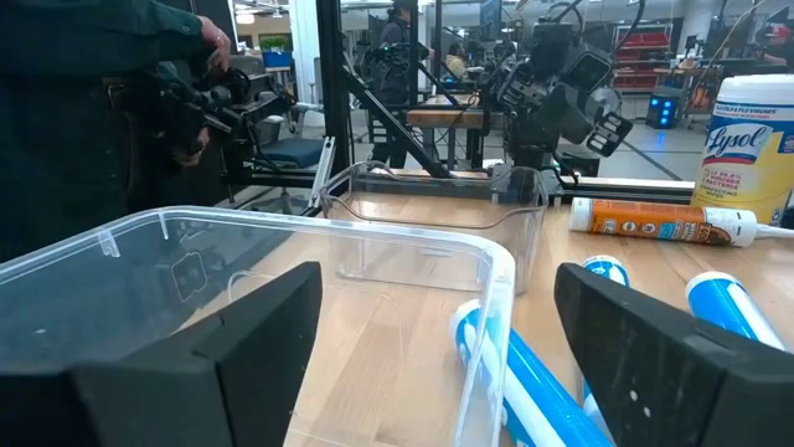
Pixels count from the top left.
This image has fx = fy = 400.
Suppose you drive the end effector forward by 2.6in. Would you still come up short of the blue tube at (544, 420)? Yes
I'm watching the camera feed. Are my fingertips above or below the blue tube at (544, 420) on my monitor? Above
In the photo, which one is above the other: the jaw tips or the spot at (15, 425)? The jaw tips
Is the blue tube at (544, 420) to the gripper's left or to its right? Right
